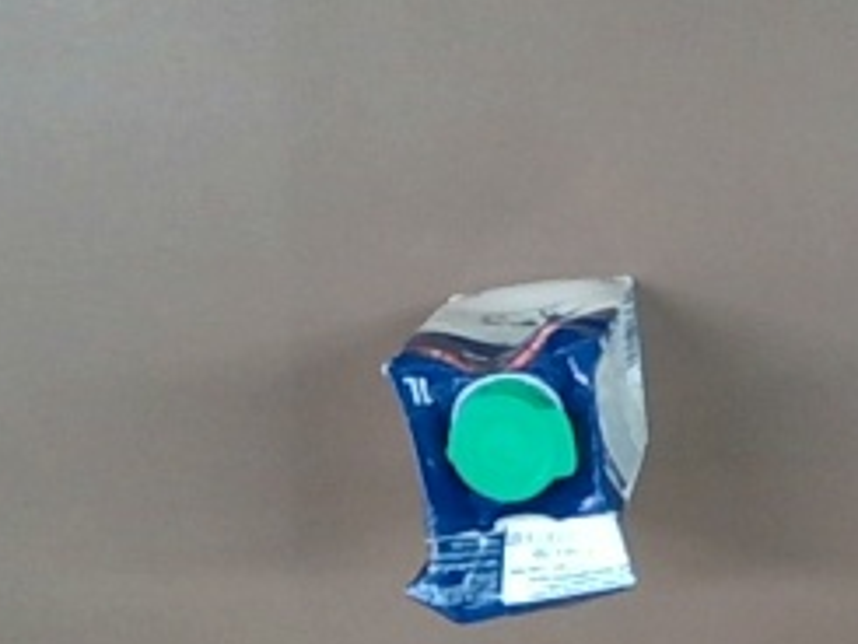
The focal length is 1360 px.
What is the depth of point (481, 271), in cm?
54.7
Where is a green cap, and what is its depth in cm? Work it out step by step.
Pixel: (509, 442)
Edges: (480, 380), (538, 496)
Apparent span = sqrt((538 - 480)**2 + (496 - 380)**2) = 130 px
True span ~ 3.4 cm
Depth = focal length * true span / apparent span = 1360 * 3.4 / 130 = 35.6 cm
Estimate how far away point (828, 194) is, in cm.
53.2
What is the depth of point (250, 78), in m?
0.535
